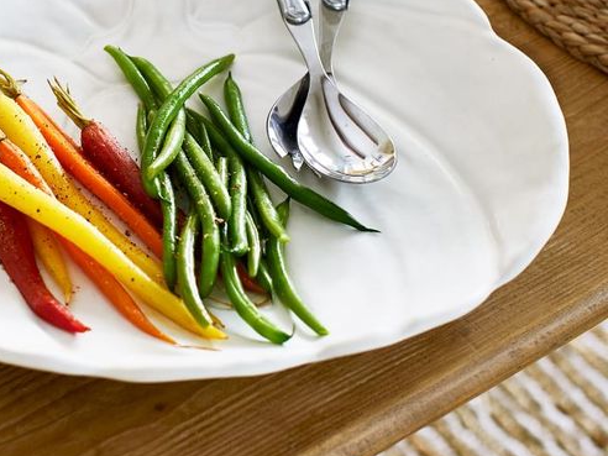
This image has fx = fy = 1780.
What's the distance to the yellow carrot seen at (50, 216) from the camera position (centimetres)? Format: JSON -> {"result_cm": 91.3}
